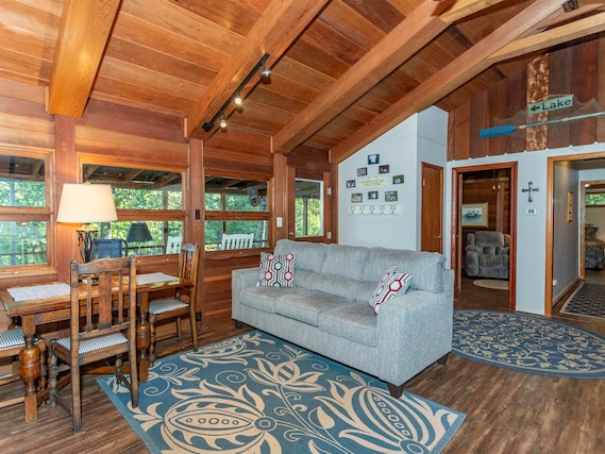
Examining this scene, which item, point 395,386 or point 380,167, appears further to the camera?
point 380,167

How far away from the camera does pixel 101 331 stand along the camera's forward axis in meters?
2.19

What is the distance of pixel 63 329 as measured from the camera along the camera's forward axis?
3078mm

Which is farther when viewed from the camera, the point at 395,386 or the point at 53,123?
the point at 53,123

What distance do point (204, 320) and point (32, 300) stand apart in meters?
2.06

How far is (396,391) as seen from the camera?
2438 millimetres

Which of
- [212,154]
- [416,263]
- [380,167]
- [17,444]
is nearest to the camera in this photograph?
[17,444]

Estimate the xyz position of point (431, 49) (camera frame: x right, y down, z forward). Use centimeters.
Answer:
(140, -193, 368)

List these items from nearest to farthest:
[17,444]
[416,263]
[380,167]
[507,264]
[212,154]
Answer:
[17,444] → [416,263] → [212,154] → [380,167] → [507,264]

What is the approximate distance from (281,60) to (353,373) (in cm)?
301

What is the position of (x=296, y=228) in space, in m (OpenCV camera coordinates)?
(-0.10, 0.02, 5.19)

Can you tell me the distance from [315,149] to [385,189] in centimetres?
126

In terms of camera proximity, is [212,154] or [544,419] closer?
[544,419]

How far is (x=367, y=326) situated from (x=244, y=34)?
8.68 feet

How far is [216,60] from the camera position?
10.3 feet

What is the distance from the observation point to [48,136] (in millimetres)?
3000

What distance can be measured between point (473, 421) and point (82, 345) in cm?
256

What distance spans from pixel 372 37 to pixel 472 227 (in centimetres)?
666

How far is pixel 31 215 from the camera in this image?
294 centimetres

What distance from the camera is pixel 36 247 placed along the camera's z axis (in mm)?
3023

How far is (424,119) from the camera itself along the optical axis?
4.81 meters

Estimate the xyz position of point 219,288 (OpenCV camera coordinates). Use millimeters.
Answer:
(-1041, 774, 4259)

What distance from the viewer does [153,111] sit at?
3620 mm
